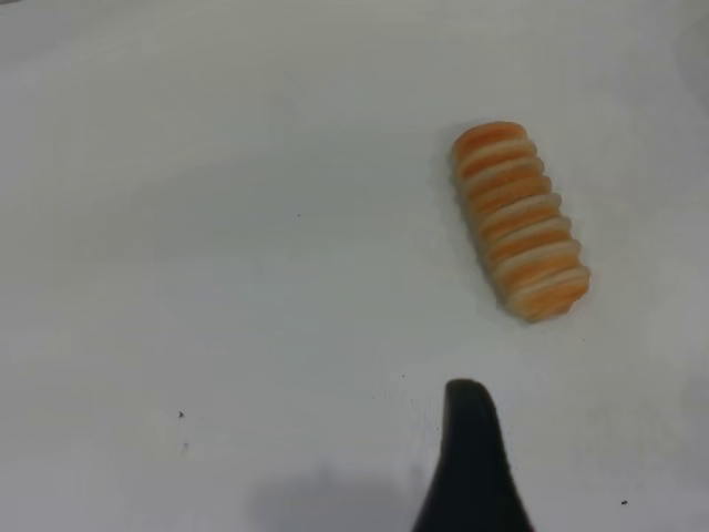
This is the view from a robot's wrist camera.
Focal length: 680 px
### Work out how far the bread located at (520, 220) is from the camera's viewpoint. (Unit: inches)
around 18.2 in

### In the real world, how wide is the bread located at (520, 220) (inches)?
around 2.6 in

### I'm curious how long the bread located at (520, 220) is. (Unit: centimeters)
around 14.6 cm

